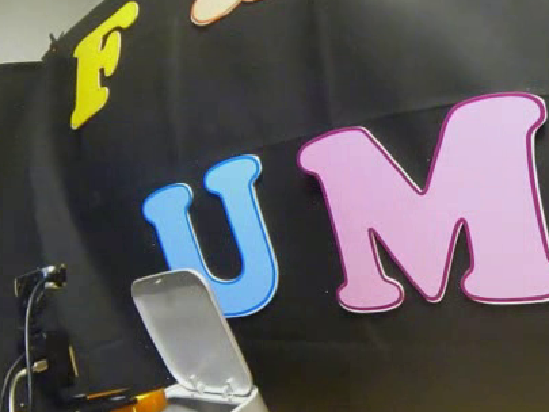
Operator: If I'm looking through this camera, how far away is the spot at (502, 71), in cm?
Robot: 45.4 cm
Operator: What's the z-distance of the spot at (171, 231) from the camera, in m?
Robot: 0.837 m
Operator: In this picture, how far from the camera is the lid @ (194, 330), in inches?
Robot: 22.0 in
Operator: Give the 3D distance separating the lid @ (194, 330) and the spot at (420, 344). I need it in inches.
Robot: 12.6 in
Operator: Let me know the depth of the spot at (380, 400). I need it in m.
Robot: 0.622 m
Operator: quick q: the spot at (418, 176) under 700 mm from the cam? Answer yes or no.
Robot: yes
